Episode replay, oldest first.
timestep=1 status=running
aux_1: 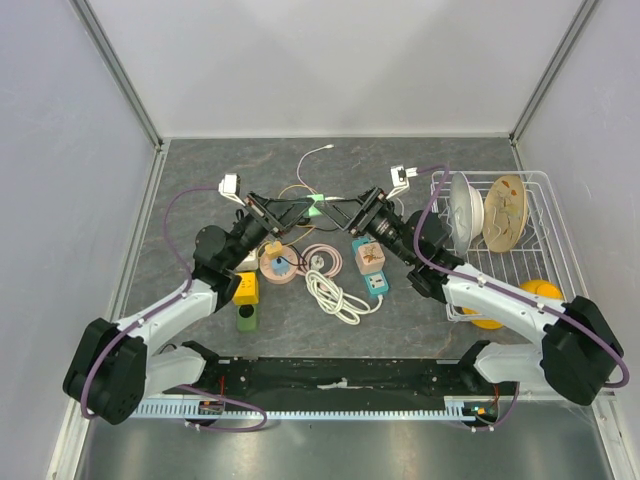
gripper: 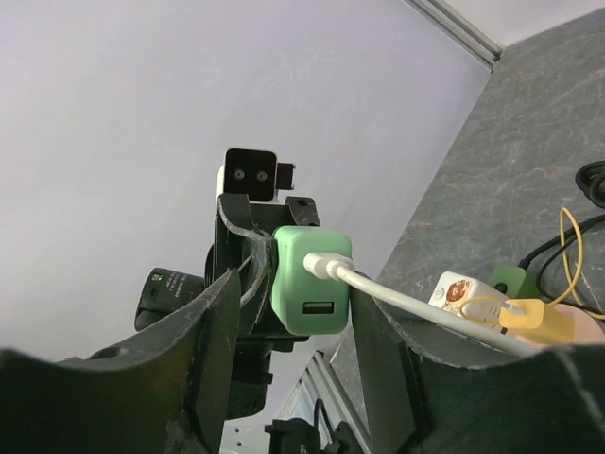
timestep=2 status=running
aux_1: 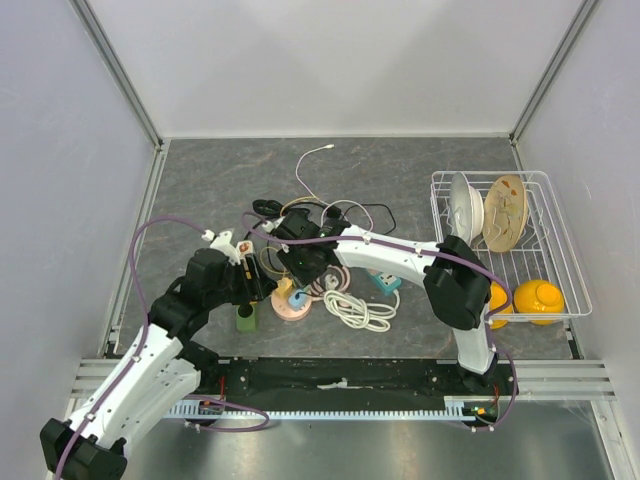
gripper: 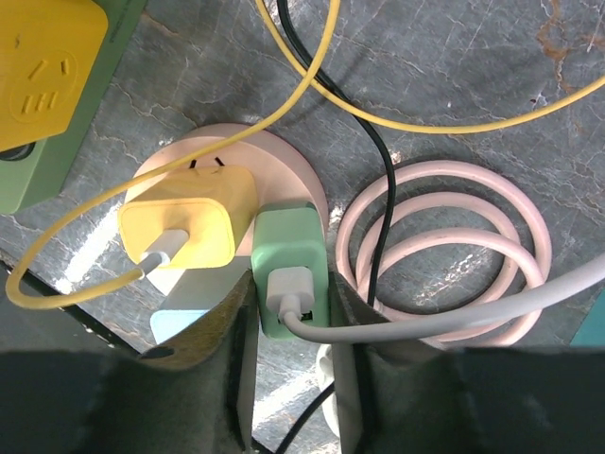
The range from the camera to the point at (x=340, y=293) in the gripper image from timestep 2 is 11.5 cm.
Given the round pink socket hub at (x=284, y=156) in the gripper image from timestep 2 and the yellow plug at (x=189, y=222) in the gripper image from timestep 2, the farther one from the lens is the round pink socket hub.
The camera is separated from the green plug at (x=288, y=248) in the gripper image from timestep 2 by 12.1 cm.
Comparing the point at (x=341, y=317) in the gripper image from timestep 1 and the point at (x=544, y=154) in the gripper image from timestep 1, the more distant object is the point at (x=544, y=154) in the gripper image from timestep 1.
